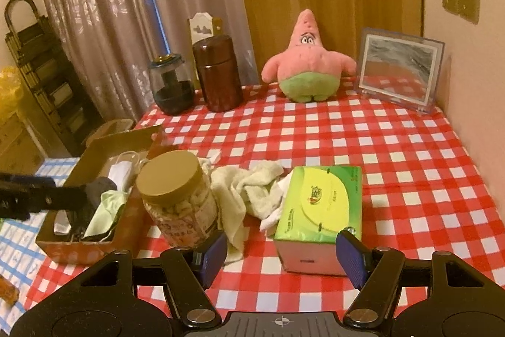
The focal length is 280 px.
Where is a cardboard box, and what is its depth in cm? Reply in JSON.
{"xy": [324, 198], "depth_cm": 33.5}
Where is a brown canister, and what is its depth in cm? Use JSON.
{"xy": [215, 59], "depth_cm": 65.0}
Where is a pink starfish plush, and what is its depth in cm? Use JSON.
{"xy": [308, 70], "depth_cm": 63.3}
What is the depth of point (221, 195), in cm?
40.2
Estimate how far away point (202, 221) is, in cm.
36.6
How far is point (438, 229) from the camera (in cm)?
36.0
